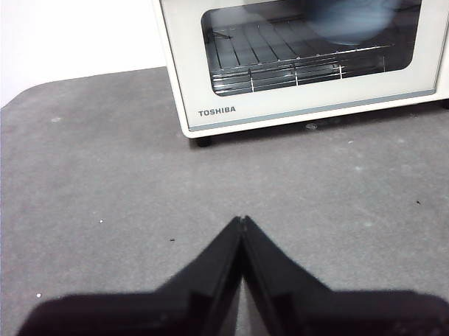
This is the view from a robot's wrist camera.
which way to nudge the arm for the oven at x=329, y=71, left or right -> Right
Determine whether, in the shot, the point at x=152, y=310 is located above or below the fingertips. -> Below
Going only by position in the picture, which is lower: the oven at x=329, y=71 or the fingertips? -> The fingertips
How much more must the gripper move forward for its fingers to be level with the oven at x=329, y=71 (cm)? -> Roughly 27.2 centimeters
